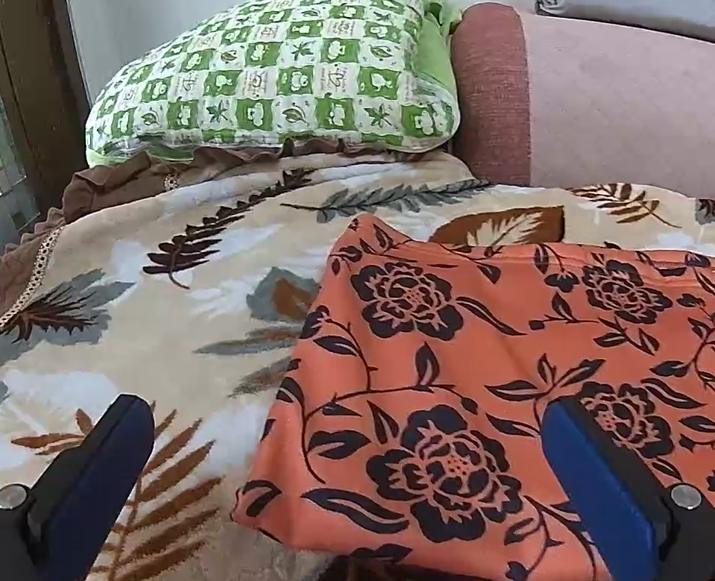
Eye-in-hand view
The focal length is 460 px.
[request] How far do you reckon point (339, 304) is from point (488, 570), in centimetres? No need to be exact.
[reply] roughly 18 cm
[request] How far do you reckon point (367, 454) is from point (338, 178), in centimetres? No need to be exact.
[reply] roughly 35 cm
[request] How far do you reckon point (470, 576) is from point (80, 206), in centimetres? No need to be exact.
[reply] roughly 52 cm
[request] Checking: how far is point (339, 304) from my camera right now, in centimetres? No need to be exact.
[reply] 29 cm, roughly.
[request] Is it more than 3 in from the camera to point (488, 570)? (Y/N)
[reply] Y
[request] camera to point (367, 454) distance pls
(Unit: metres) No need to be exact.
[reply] 0.21 m.
